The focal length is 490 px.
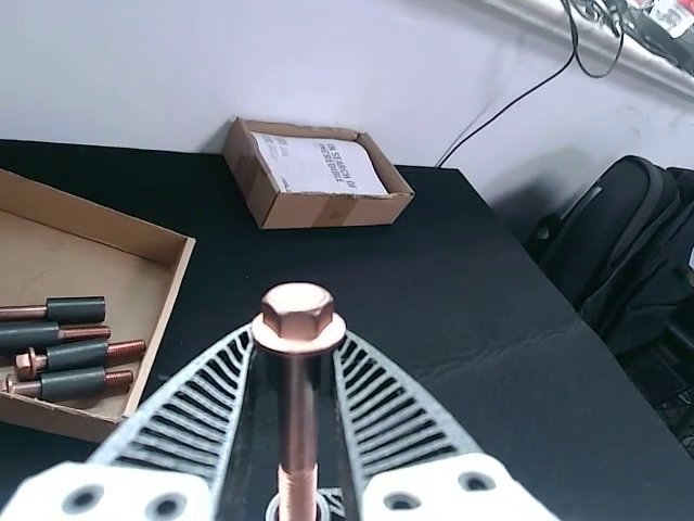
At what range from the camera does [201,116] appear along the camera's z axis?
520 millimetres

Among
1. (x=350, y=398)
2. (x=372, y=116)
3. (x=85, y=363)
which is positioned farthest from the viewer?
(x=372, y=116)

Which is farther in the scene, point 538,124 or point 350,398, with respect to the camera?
point 538,124

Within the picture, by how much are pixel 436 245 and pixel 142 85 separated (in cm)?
39.1

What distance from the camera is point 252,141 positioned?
1.691 ft

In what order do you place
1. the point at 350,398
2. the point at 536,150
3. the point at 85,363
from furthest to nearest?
the point at 536,150
the point at 85,363
the point at 350,398

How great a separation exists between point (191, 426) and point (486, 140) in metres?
0.77

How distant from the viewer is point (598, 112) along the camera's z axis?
0.87 metres

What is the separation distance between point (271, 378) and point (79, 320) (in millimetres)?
273

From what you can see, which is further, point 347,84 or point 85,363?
point 347,84

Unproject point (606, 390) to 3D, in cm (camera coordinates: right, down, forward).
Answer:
(32.8, 16.6, 60.1)

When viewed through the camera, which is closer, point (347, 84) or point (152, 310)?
point (152, 310)

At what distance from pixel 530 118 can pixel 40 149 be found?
688mm

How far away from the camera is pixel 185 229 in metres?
0.45

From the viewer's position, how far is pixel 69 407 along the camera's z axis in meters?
0.30

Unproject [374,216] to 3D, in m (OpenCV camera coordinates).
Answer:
(0.046, -0.045, 0.594)

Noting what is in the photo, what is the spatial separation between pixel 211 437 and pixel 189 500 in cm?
2.0

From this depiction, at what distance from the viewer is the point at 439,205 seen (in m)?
0.73

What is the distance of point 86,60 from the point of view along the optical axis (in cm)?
42.9

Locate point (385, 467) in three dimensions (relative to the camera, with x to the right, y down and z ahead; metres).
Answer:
(0.008, 0.036, 0.083)

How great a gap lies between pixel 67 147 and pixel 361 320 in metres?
0.32

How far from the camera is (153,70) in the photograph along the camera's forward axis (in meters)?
0.46

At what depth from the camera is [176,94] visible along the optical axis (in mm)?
493
